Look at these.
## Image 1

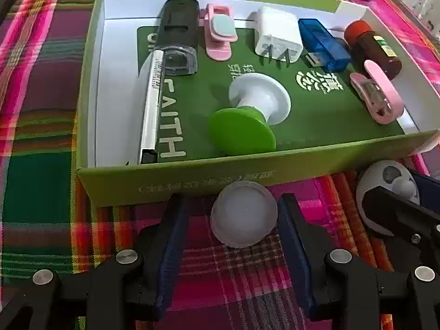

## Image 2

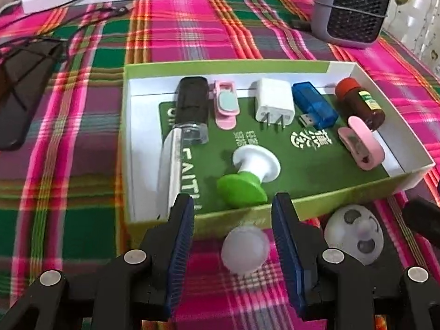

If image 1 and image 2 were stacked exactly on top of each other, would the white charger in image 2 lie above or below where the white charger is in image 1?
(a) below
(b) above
a
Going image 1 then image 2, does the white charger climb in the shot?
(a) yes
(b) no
b
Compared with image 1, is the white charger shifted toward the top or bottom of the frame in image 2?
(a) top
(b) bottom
b
